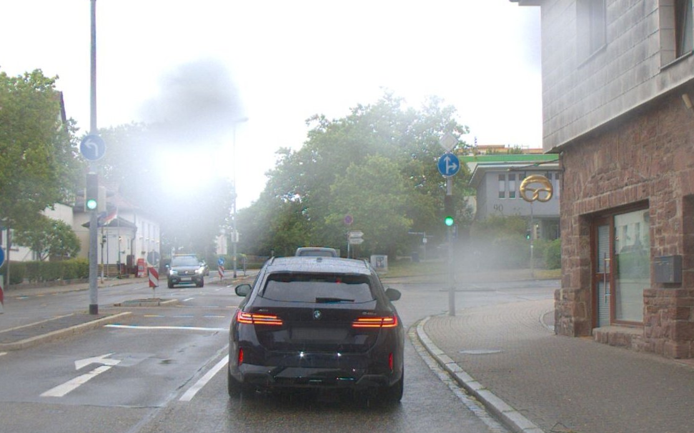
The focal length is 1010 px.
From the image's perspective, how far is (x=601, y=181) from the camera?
16.5 m

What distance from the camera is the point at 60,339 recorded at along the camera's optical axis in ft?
57.6

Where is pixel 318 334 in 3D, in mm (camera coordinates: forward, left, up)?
(9811, 276, -1096)

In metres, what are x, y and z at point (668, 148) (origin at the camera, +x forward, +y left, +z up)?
(13.74, -4.37, 0.88)

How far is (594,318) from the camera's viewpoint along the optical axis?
688 inches

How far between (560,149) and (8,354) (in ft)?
33.7

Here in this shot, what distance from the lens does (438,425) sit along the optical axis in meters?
9.57

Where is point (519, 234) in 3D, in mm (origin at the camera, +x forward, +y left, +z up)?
(75615, -12924, -1296)

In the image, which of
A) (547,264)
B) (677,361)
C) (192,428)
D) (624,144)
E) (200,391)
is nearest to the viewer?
(192,428)

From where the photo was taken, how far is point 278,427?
381 inches

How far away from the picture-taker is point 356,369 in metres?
9.82

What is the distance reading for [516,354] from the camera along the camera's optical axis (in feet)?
48.8

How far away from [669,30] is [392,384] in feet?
21.0

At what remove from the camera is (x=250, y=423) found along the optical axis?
969cm

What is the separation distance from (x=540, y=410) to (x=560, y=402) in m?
0.62

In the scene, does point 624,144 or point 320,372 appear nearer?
point 320,372

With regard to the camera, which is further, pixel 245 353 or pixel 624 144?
pixel 624 144

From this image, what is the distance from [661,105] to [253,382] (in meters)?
7.33

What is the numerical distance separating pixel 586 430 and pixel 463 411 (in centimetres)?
179

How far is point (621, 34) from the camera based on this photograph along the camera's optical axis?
14.8 meters

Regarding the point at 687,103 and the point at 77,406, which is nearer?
the point at 77,406

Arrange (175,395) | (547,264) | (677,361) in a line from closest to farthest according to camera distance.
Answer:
1. (175,395)
2. (677,361)
3. (547,264)

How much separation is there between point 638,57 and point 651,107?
72cm
